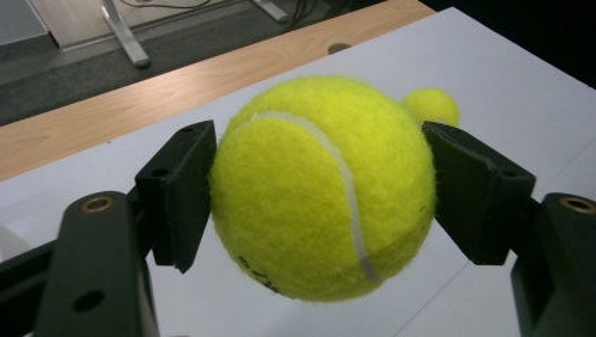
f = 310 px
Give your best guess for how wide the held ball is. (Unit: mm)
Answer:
~67 mm
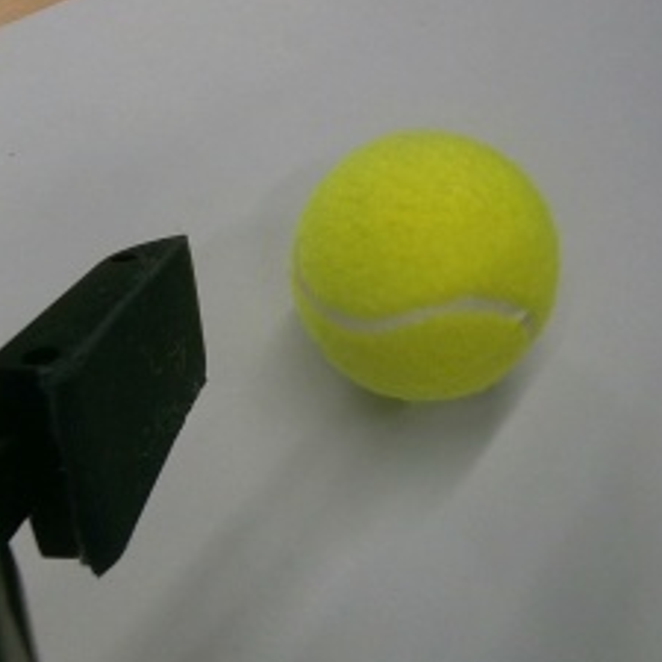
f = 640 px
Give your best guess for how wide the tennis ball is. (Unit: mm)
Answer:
~61 mm
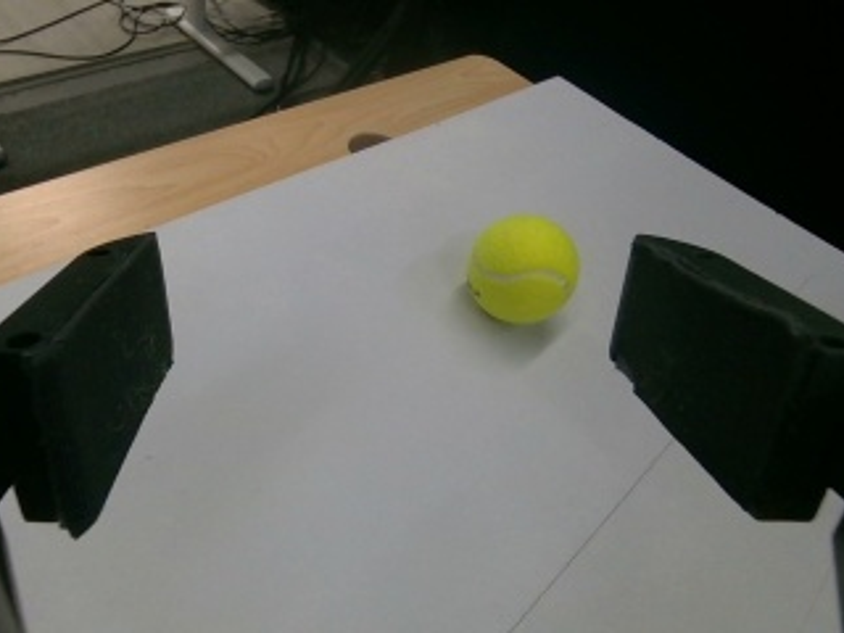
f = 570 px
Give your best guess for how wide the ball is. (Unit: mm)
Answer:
~63 mm
